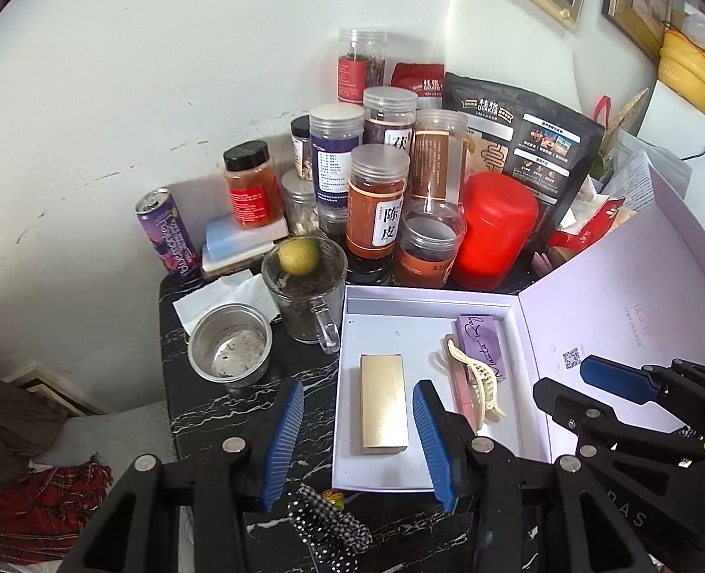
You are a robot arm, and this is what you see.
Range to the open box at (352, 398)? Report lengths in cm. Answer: Depth: 32.4 cm.
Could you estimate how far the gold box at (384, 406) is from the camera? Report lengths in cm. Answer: 28.4 cm or so.
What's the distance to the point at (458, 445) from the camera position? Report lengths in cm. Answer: Its depth is about 7.5 cm.
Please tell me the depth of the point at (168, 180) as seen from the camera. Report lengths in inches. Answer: Somewhere near 13.7 in.
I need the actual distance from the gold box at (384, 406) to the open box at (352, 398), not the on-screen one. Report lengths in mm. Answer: My estimate is 52 mm.
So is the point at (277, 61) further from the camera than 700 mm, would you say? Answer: no
